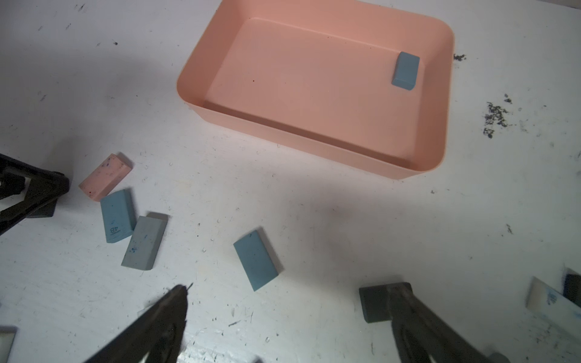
Query: Looking at the front of a transparency of this image, is the blue eraser at (408,61) on the right or left of the blue-grey eraser at (118,212)?
Result: right
Query: If a tape measure were stretched from the blue-grey eraser at (118,212) to the blue eraser at (408,61), which way would it unroll in the image, left or right?
Result: right
